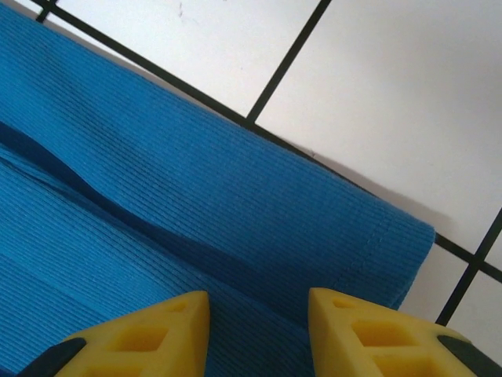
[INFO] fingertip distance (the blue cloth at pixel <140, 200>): 5.4 cm
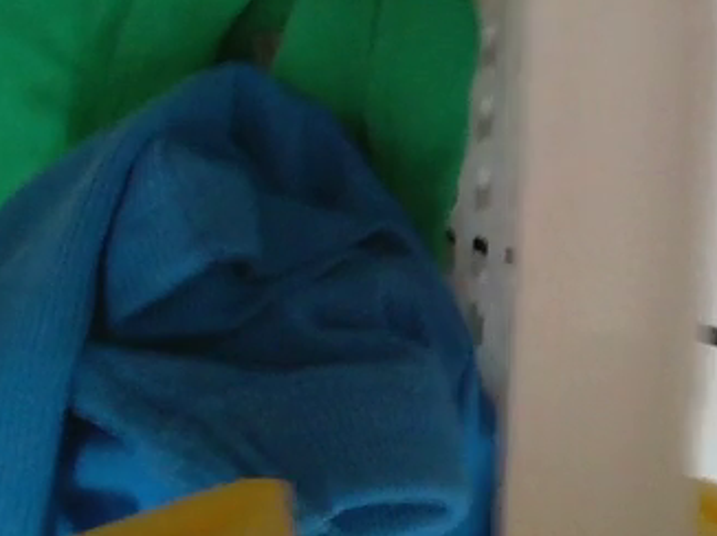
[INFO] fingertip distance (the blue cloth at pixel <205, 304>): 6.5 cm
